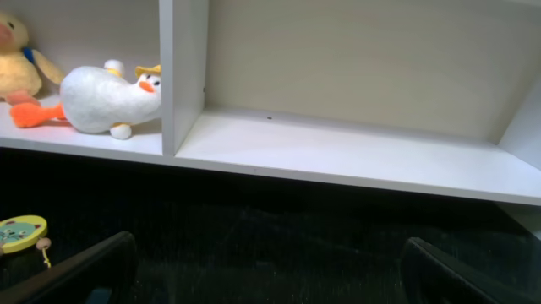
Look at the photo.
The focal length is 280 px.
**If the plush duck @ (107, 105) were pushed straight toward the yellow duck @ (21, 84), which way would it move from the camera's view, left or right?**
Left

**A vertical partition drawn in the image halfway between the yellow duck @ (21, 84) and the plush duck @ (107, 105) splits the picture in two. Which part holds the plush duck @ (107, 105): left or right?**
Right

